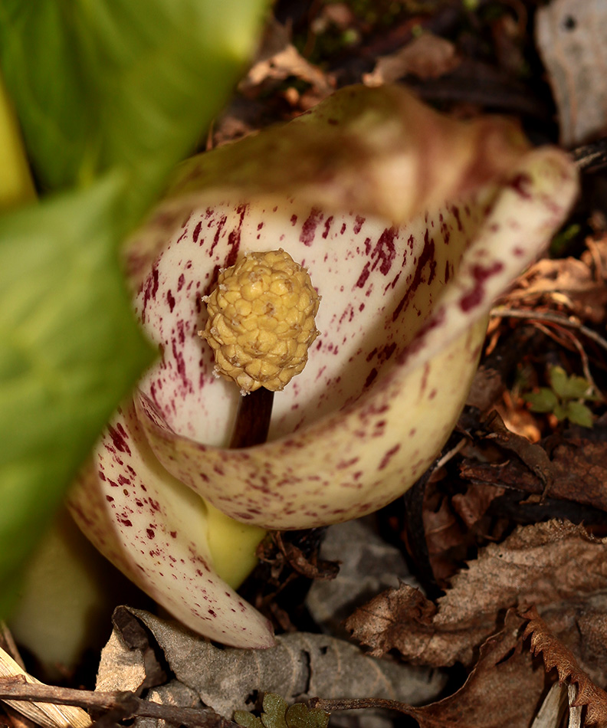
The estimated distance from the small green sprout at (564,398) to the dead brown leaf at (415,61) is 112 millimeters.
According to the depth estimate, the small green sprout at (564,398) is 255 millimeters from the camera.
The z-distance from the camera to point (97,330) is 132 millimeters.
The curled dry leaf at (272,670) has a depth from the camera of 213 millimeters.
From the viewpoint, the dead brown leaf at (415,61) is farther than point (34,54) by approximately 167 millimeters.
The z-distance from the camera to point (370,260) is 200 millimeters.
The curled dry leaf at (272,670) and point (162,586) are 39 millimeters apart.
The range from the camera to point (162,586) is 185 millimeters.
